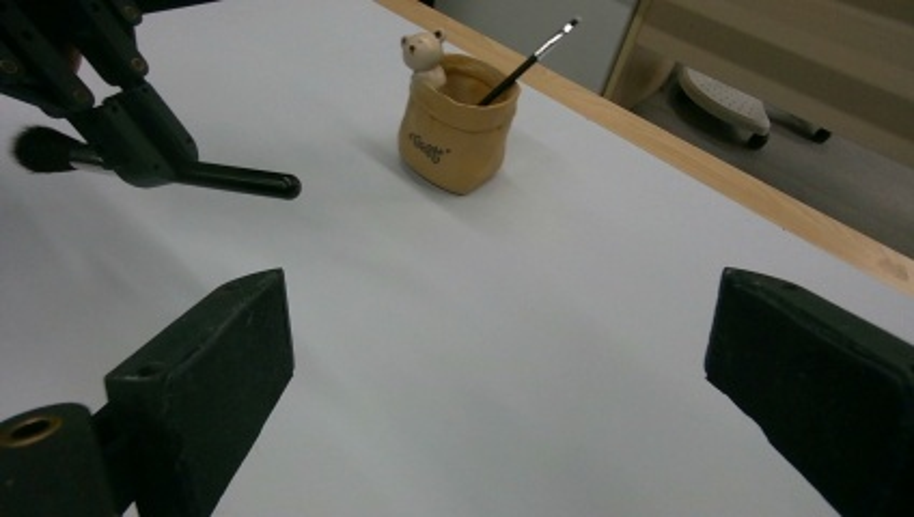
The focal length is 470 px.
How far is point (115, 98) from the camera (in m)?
0.20
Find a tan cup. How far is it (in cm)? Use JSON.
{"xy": [451, 130], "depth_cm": 32.2}
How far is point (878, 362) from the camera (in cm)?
6.3
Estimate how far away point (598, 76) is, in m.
1.50
